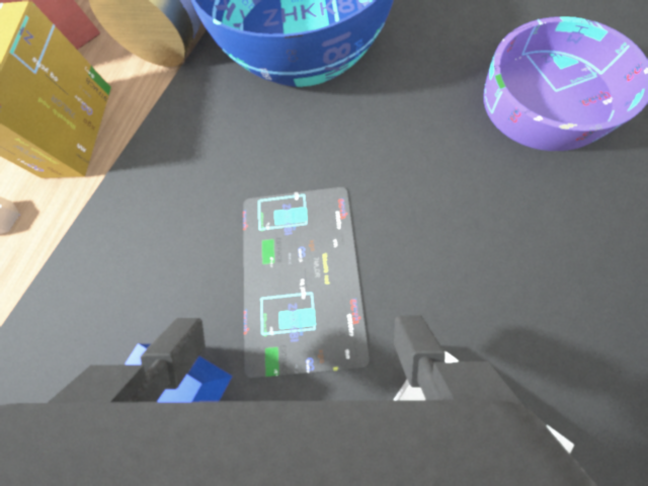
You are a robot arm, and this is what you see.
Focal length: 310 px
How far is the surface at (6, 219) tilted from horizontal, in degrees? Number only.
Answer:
90
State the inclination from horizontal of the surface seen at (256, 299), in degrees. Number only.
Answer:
0
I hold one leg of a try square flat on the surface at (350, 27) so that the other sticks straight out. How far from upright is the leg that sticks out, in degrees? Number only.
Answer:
87
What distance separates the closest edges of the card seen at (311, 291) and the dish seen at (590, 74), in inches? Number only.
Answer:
3
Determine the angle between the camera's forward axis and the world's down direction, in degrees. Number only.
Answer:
19
